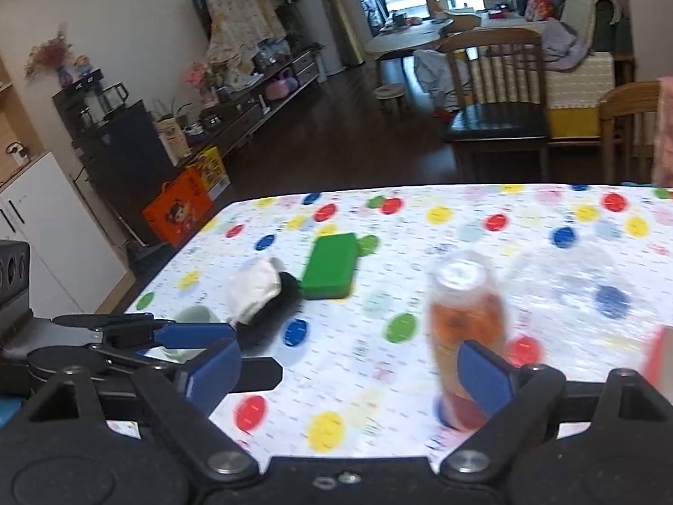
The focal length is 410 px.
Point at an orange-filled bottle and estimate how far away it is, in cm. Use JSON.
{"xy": [466, 321], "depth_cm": 26.5}
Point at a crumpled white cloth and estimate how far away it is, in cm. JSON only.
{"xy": [252, 291], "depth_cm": 52.4}
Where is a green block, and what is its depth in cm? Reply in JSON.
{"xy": [331, 263], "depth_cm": 55.9}
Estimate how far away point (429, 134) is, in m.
2.550
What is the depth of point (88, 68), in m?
2.009
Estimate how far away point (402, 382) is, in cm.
41.3
